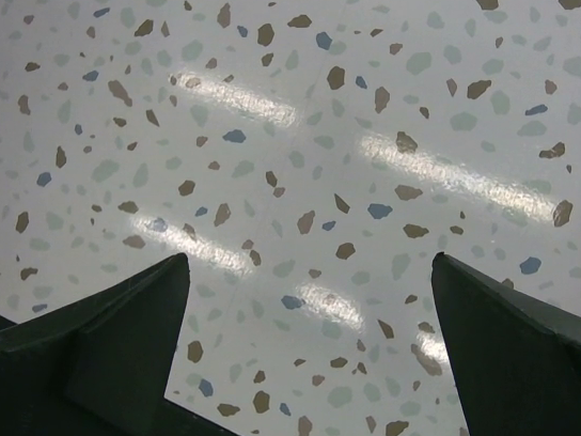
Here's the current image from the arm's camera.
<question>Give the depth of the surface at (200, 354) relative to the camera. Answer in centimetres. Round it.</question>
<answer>From where the picture was taken, the surface at (200, 354) is about 36 cm away.</answer>
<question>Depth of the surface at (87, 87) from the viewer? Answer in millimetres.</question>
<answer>In this image, the depth of the surface at (87, 87) is roughly 385 mm.</answer>
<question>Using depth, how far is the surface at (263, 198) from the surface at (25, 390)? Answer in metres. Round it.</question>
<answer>A string stretched from the surface at (263, 198) to the surface at (25, 390) would measure 0.29 m.</answer>
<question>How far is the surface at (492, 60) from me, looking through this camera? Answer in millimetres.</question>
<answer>From where the picture was taken, the surface at (492, 60) is about 312 mm away.</answer>
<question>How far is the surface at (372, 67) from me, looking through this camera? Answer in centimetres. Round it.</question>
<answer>The surface at (372, 67) sits 33 cm from the camera.</answer>
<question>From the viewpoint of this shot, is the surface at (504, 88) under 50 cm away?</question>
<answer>Yes.</answer>
